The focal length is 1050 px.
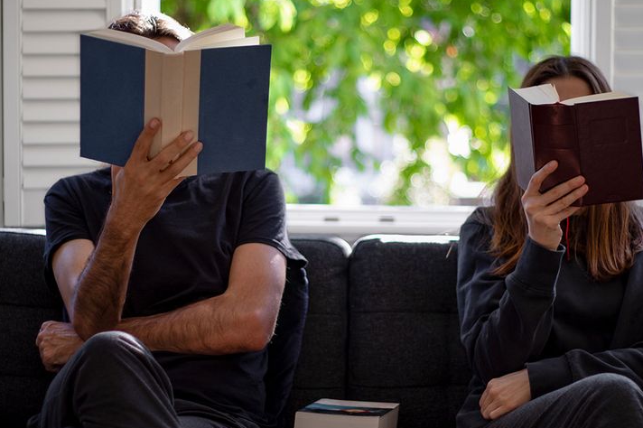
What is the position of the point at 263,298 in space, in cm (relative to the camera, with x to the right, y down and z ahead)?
(-11, 16, 197)

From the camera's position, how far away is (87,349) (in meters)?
1.67

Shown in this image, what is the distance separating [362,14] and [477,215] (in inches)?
103

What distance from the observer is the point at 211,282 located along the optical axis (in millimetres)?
2038

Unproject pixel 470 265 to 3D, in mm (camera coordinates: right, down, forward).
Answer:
(293, 100, 2062)

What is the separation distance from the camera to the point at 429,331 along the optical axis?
2.24m

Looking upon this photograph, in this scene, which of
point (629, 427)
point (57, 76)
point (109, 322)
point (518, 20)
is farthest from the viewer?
point (518, 20)

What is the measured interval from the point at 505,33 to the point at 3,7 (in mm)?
2583

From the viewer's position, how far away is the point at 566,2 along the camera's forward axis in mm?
4660

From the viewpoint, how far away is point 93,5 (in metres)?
2.73

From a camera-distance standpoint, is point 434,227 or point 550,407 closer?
point 550,407

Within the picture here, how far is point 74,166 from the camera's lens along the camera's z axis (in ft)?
9.04

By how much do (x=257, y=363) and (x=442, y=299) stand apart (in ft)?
1.45

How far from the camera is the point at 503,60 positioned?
4.74 m

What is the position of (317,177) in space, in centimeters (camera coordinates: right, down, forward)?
(-2, -17, 480)

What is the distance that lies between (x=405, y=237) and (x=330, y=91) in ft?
8.18

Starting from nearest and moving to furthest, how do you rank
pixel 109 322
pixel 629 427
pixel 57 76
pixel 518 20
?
pixel 629 427 → pixel 109 322 → pixel 57 76 → pixel 518 20

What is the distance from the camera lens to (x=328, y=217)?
9.22 feet

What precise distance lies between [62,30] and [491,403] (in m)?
1.53

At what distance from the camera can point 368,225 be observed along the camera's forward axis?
2762 millimetres

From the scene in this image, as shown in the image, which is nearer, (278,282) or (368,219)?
(278,282)

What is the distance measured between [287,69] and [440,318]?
2517 mm
